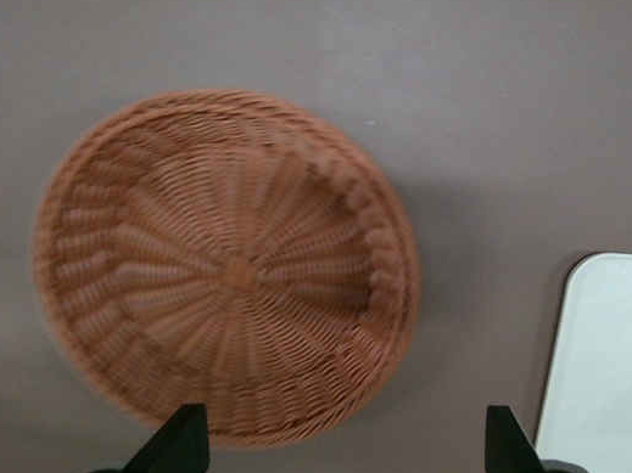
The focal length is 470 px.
In its own frame, the gripper should go toward the basket @ 223,266 by 12.5 cm left and 0.7 cm up.
To center on the tray @ 608,364, the arm must translate right.
The basket @ 223,266 lies ahead of the gripper tips, along the gripper axis, by 24.4 cm.
Along where the gripper points, the separation between its tips and the tray @ 608,364 is 27.9 cm.
